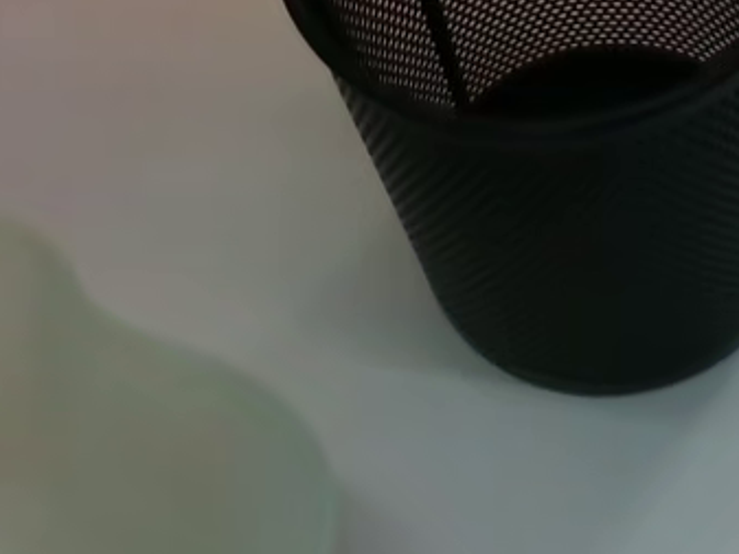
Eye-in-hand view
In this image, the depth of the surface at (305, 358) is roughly 285 mm.
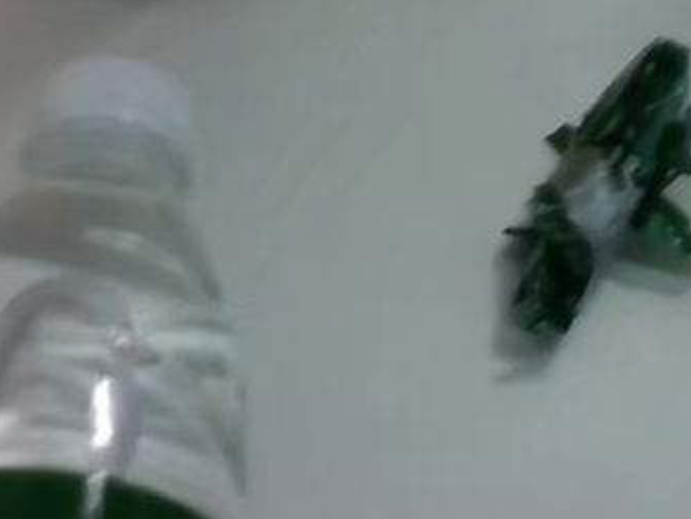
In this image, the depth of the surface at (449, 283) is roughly 282 mm.
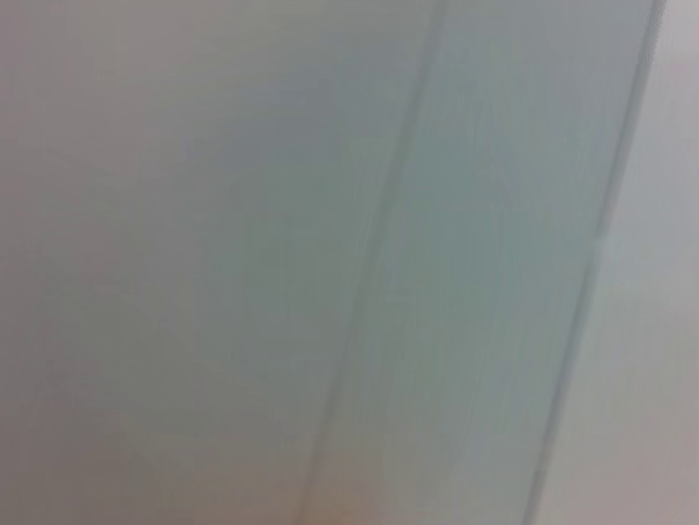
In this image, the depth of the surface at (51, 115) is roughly 323 mm.
